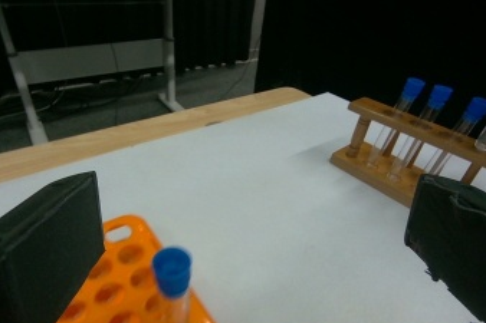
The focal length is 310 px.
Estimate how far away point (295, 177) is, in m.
0.378
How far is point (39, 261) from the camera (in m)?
0.061
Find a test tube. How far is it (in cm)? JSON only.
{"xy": [413, 86], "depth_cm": 31.0}
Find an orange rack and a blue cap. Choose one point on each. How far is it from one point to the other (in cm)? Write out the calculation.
Orange rack: pixel (112, 313), depth ~ 17.8 cm
Blue cap: pixel (171, 257), depth ~ 13.1 cm
Gap across the image ~ 6.2 cm
Depth gap = 17.8 - 13.1 = 4.7 cm
Straight-line distance = sqrt(gap across the image**2 + depth gap**2) = sqrt(6.2**2 + 4.7**2) = 7.8 cm
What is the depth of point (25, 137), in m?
1.524
